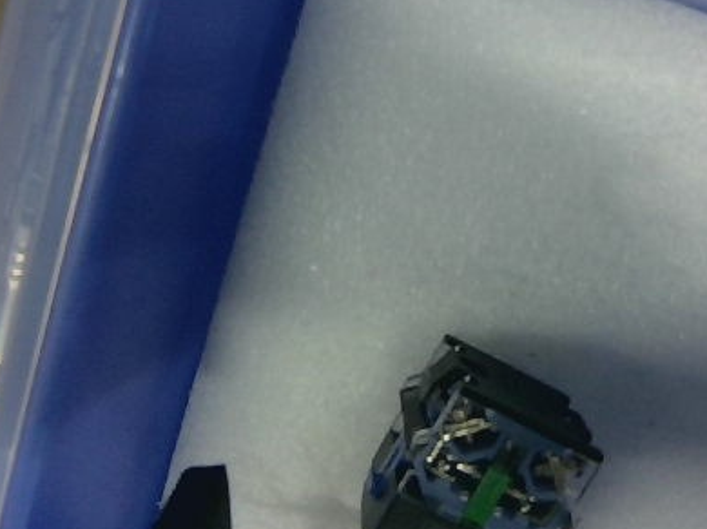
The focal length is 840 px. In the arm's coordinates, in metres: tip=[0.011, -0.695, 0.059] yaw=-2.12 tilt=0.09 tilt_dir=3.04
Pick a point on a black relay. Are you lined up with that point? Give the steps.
Black relay: at (492, 468)
Spot straight below the gripper: (479, 483)
Offset right in the image ≈ 0.002 m
Offset up in the image ≈ 0.002 m
Image right, in the arm's axes = (cos(yaw), sin(yaw)) = (cos(-2.12), sin(-2.12)) = (-0.522, -0.853)
Image up, in the arm's axes = (-sin(yaw), cos(yaw)) = (0.853, -0.522)
Move = offset right × image right + offset up × image up = 0.002 × (-0.522, -0.853) + 0.002 × (0.853, -0.522) = (0.001, -0.003) m
New position = tip + move = (0.011, -0.695) + (0.001, -0.003) = (0.012, -0.698) m
Distance to move = √(0.001² + (-0.003)²) = 0.003 m
Lined up (within 0.02 m)? 0.003 < 0.02, so yes
